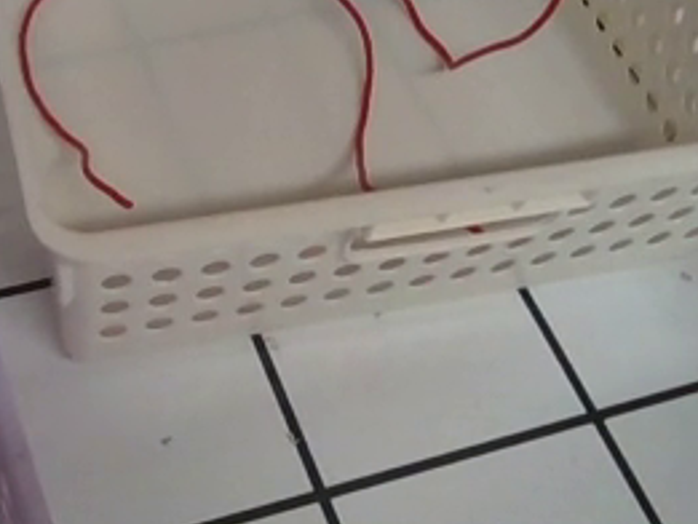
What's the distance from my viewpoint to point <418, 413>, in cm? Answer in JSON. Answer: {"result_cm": 35.6}
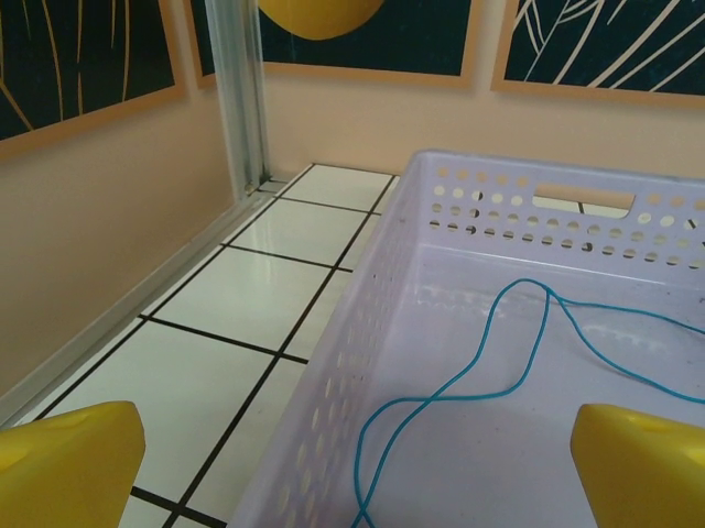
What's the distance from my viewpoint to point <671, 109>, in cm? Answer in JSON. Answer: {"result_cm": 39.1}
